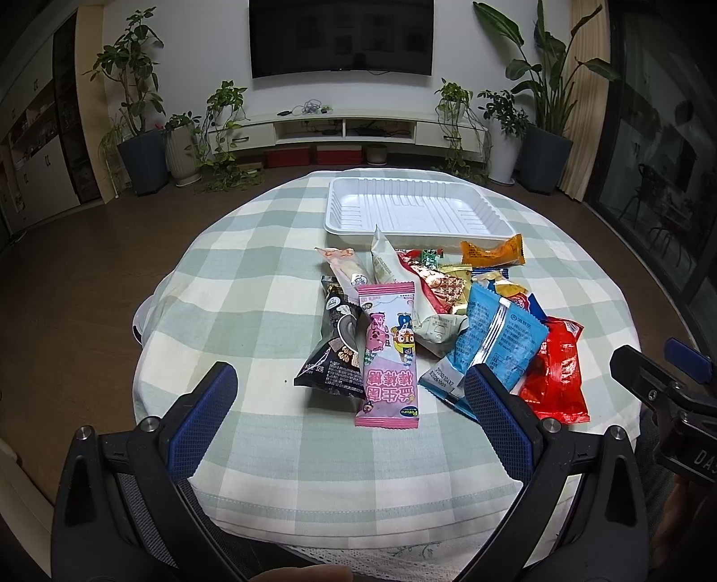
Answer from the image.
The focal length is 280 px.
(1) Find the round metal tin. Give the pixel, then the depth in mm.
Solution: I'd need a view that shows the round metal tin, and this one doesn't.
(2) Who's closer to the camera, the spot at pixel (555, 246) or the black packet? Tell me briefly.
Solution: The black packet is nearer.
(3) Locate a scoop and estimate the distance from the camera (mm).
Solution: I can't find the scoop in this picture.
